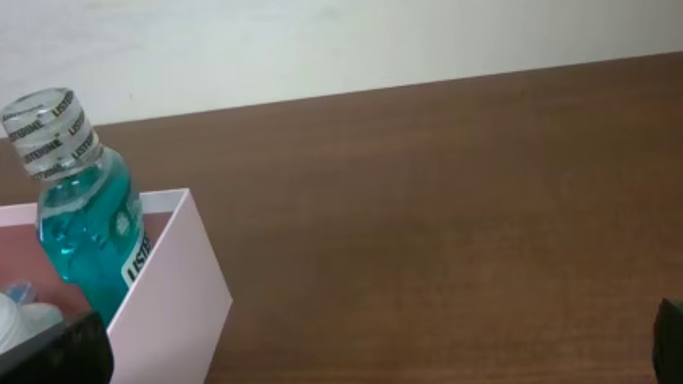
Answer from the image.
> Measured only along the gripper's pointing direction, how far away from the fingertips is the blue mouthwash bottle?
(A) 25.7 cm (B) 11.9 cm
B
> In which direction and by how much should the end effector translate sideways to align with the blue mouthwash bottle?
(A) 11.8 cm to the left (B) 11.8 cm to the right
A
